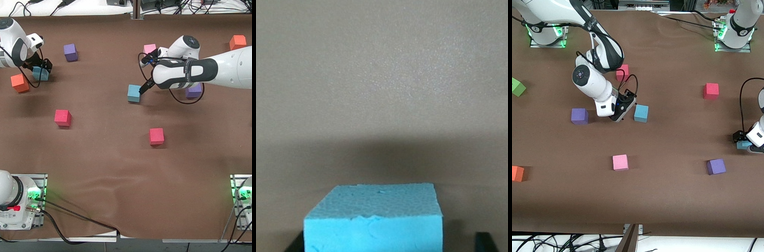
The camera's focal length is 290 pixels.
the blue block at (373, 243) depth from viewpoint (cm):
11.9
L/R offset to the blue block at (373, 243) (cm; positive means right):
-0.6
